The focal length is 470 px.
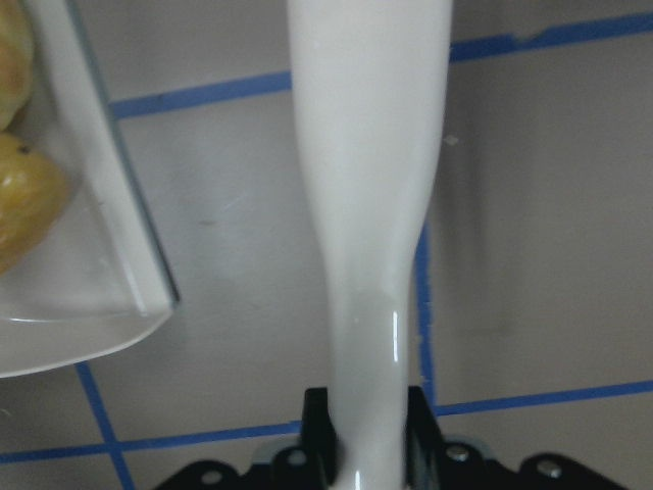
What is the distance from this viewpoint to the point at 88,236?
11.37 inches

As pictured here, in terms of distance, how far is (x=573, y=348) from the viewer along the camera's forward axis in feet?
1.032

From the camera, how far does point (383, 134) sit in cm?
12.5

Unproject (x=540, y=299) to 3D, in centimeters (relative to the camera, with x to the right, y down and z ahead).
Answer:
(13.5, 3.4, 30.2)

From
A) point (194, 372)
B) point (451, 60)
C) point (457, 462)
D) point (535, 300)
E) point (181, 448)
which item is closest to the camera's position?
point (457, 462)

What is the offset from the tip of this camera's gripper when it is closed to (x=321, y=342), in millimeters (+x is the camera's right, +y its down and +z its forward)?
(-16, 6, 155)

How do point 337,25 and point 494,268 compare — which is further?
point 494,268

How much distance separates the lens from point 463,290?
0.983 feet

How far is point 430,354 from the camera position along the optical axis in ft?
1.042

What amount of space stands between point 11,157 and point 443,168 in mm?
228

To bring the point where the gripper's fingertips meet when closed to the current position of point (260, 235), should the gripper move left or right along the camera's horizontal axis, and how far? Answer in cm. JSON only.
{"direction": "left", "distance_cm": 5.3}

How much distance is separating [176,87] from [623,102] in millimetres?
243

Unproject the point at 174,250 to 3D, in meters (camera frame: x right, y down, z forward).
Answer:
(-0.094, 0.002, 0.291)

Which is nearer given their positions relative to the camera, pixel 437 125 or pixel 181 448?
pixel 437 125

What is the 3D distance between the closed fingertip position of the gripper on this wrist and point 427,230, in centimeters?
14.9

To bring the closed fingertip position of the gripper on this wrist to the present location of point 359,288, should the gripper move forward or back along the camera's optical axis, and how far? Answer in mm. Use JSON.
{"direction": "back", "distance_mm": 25}

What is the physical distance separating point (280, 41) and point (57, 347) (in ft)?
0.803

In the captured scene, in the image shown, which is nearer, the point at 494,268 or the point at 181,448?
the point at 494,268

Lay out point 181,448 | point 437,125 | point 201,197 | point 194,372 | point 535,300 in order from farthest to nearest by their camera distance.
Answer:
1. point 181,448
2. point 194,372
3. point 535,300
4. point 201,197
5. point 437,125

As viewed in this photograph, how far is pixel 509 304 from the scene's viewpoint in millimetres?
303

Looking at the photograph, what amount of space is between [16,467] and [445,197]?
0.373 m

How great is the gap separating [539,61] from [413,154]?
0.167 metres

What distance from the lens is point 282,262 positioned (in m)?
0.294

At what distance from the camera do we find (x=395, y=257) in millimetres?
135

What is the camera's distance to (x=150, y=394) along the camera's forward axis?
13.09 inches

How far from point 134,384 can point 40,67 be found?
0.207m

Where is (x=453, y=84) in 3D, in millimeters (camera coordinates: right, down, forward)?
(67, -87, 254)
